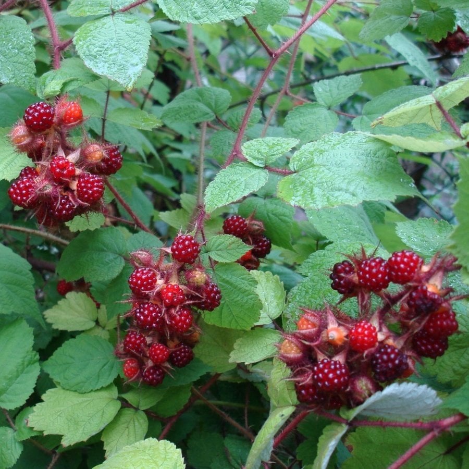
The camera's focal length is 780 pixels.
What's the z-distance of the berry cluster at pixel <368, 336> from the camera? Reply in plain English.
Somewhere near 27.1cm.
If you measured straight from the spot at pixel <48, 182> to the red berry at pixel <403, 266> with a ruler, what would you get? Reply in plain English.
About 15.4cm.
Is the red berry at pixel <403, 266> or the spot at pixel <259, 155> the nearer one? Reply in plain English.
The red berry at pixel <403, 266>.
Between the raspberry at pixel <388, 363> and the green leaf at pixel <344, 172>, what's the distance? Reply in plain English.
~7.9cm
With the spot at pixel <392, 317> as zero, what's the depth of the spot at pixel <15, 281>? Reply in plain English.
Around 10.7cm deeper.
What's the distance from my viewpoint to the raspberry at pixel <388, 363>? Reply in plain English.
Maybe 26.8cm.
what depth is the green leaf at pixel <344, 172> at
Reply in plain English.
Roughly 30.7cm.
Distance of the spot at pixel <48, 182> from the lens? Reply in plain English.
Estimated at 33.4cm.
